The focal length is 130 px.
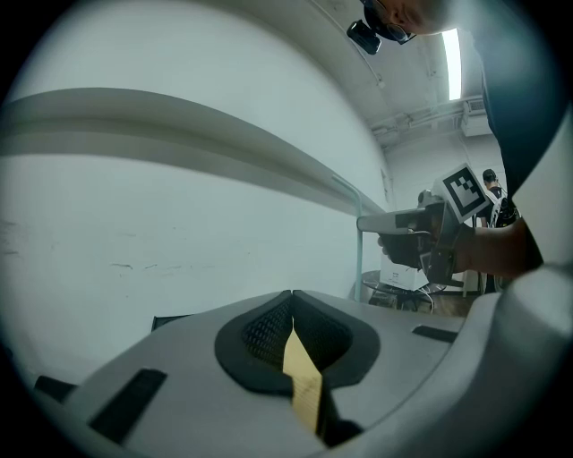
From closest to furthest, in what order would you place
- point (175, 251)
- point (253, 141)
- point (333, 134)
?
point (175, 251) < point (253, 141) < point (333, 134)

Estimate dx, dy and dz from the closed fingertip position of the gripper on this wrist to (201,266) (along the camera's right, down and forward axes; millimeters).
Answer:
(-307, 80, 302)

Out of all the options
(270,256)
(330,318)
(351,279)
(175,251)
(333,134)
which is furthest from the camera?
(351,279)

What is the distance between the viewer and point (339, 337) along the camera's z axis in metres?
0.060

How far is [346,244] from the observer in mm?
1148

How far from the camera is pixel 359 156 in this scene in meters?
1.191

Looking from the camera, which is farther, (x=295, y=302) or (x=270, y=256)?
(x=270, y=256)

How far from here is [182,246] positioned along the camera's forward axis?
0.376m

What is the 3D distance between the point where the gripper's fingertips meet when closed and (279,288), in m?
0.576

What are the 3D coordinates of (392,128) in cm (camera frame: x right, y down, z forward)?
(196.1, -187.6, 181.8)

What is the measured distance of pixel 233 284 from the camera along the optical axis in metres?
0.480

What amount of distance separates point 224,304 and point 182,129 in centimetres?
67.8

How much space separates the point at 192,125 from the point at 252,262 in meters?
0.578

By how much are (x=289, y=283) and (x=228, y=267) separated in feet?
1.097

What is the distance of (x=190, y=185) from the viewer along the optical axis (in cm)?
40.2

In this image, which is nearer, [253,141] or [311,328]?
[311,328]

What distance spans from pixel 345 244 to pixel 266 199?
2.754ft

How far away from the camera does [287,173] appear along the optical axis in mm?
729

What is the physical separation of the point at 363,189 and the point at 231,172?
3.641ft

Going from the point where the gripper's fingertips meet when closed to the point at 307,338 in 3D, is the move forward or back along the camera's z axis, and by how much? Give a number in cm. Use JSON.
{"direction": "back", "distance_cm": 2.7}

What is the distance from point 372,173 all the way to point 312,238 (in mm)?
1372

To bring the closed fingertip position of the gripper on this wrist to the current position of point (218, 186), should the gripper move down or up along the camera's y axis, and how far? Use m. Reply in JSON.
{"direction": "up", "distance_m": 0.212}

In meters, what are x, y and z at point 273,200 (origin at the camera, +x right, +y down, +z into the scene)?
(-0.072, -0.131, 0.647)

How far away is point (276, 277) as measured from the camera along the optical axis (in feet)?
2.038

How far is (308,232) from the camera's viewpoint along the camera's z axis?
0.807m

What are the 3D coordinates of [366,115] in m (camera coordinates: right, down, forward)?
(1.306, -1.873, 1.681)

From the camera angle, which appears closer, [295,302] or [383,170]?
[295,302]
